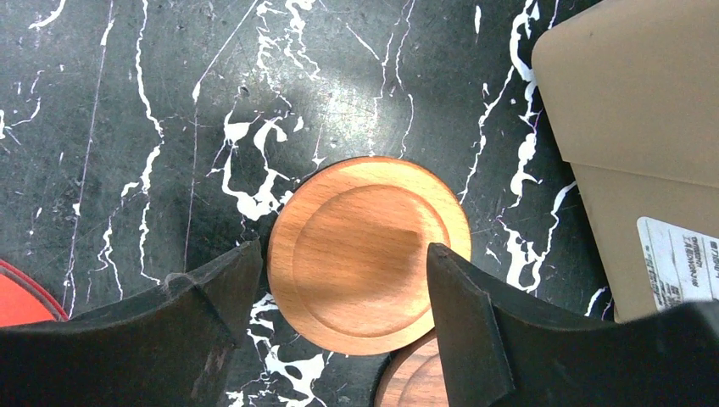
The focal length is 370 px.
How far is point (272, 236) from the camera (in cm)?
15.0
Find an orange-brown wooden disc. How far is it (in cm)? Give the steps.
Pixel: (369, 254)
Endpoints: (317, 344), (412, 164)
Span in the image = sqrt((412 - 317)^2 + (344 - 164)^2) = 204 px
Real span ≈ 8.9 cm
Distance from the camera = focal length * real span / span in the image = 370 * 8.9 / 204 = 16.1 cm
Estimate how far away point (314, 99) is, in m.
0.146
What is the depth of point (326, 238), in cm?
15.3
